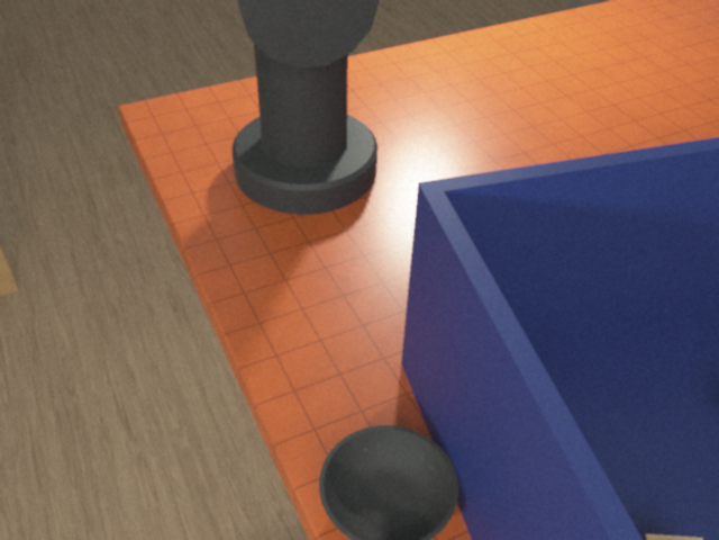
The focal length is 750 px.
Q1. please estimate depth for the bowl at (388, 485)
Reply in plain English.
A1. The bowl at (388, 485) is at a depth of 48.6 centimetres.

Q2. Could you figure out which of the spot at pixel (6, 381) and the spot at pixel (675, 485) is farther away? Reply in plain English.
A2. Depth comparison of the spot at pixel (6, 381) and the spot at pixel (675, 485): the farther is the spot at pixel (6, 381).

Q3. Distance of the spot at pixel (553, 335) from the lens? Reply in plain English.
A3. Along the camera's viewing axis, the spot at pixel (553, 335) is 57.3 centimetres out.

Q4. Which of the two, the spot at pixel (375, 501) or the spot at pixel (108, 170), is further from the camera? Reply in plain English.
A4. Of the spot at pixel (375, 501) and the spot at pixel (108, 170), the camera is farther from the spot at pixel (108, 170).

